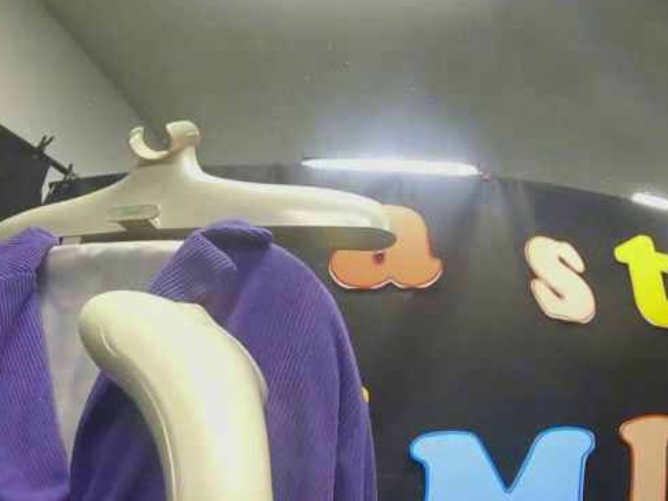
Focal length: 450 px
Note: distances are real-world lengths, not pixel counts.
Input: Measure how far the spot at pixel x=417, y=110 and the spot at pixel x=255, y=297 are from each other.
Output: 109.7 in
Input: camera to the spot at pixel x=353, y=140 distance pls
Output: 123.2 in
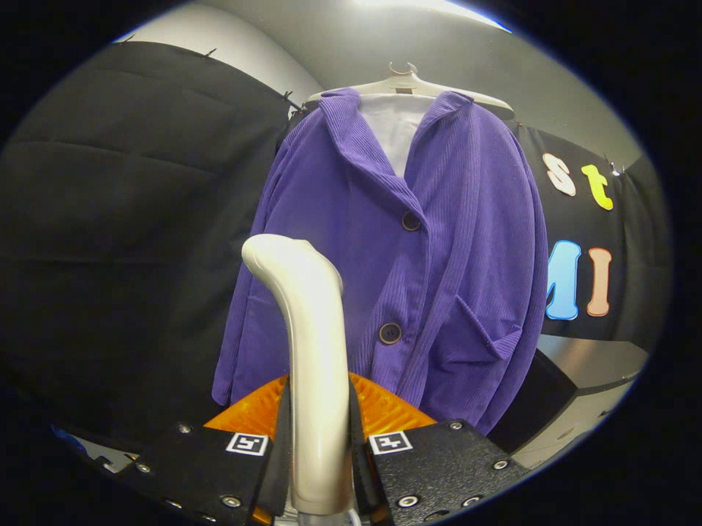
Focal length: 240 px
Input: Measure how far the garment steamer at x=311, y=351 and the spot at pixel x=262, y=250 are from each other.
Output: 3.2 in
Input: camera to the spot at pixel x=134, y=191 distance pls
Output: 16.4 in
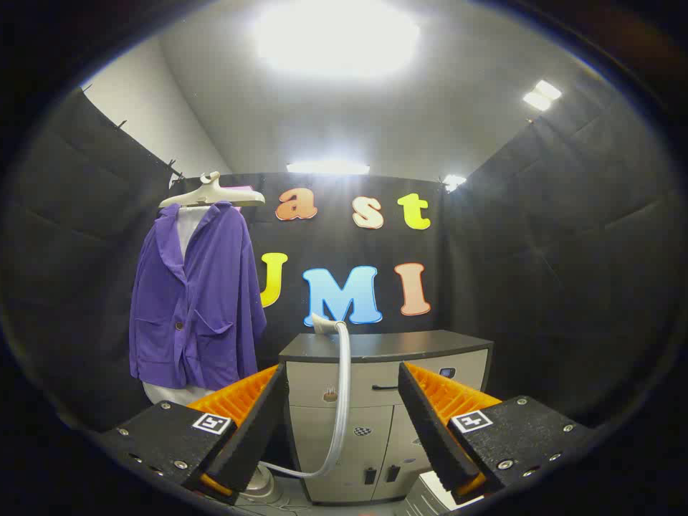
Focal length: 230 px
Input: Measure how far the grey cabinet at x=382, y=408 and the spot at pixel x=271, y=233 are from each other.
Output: 41.7 in
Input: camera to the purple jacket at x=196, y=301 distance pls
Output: 18.6 in
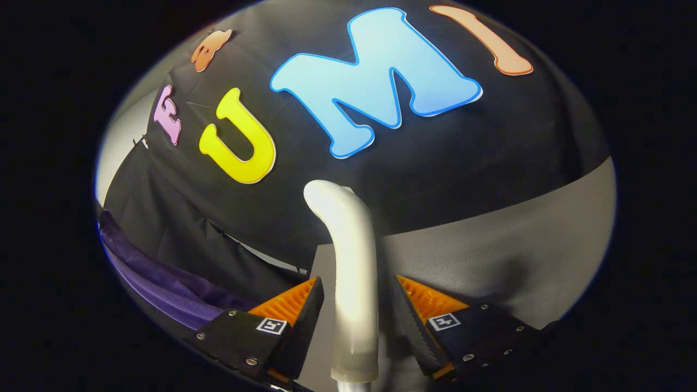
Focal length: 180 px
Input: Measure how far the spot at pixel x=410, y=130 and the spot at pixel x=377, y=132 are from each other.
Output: 2.7 in
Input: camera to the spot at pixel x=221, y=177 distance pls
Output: 21.2 in
